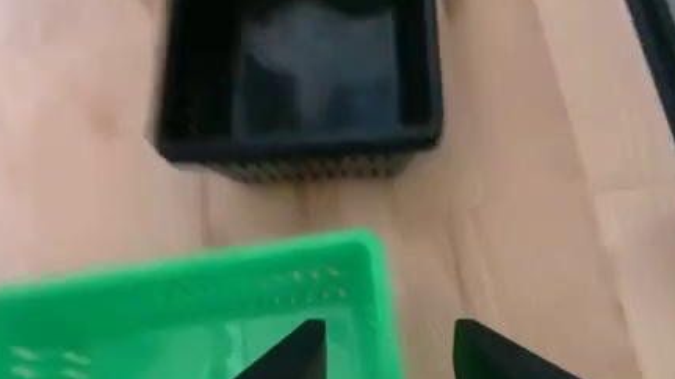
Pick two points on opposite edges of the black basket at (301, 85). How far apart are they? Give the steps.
True span ≈ 10.9 cm
Edges: (163, 75), (439, 75)
Apparent span = 439 - 163 = 276 px
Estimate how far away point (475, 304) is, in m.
0.229
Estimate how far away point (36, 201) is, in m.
0.267
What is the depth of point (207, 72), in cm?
23.0
